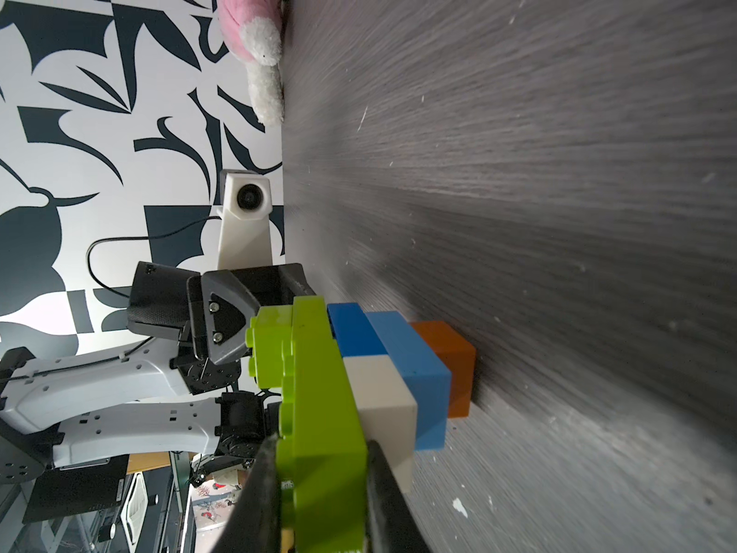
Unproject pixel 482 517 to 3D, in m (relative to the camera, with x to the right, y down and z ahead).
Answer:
(0.052, 0.104, 0.148)

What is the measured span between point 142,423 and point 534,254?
0.485 meters

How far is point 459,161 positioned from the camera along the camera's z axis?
144mm

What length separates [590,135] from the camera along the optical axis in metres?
0.094

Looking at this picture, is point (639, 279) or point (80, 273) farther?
point (80, 273)

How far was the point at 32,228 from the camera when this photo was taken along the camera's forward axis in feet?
1.712

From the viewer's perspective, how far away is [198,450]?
416 millimetres

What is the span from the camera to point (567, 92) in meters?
0.099

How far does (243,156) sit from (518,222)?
0.642 metres

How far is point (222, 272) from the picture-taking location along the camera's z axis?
21.5 cm

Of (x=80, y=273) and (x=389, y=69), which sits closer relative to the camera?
(x=389, y=69)

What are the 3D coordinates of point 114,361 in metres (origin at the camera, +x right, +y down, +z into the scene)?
(-0.277, 0.087, 0.310)

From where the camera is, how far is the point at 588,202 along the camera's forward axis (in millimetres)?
96

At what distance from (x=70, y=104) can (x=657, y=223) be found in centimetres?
78.6

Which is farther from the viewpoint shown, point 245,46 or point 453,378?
point 245,46

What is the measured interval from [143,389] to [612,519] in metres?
0.394

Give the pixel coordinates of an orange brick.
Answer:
(451,368)

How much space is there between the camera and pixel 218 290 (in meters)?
0.206
